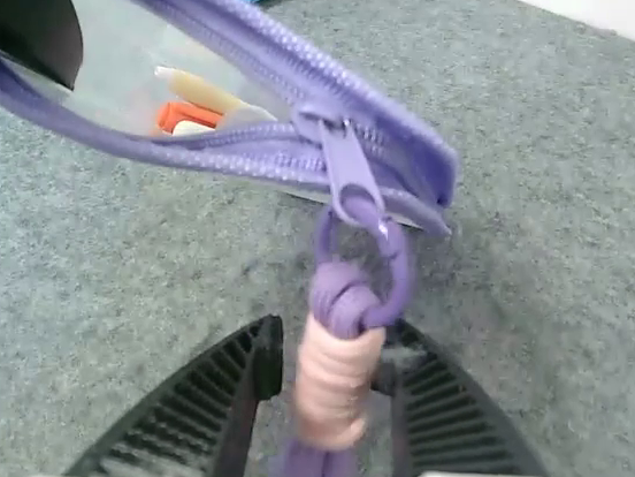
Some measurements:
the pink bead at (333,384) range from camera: 11.5cm
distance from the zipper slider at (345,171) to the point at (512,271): 18.4cm
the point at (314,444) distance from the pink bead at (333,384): 2.3cm
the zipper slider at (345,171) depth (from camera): 11.1cm
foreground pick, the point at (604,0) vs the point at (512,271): the point at (512,271)
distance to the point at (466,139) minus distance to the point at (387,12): -9.6cm
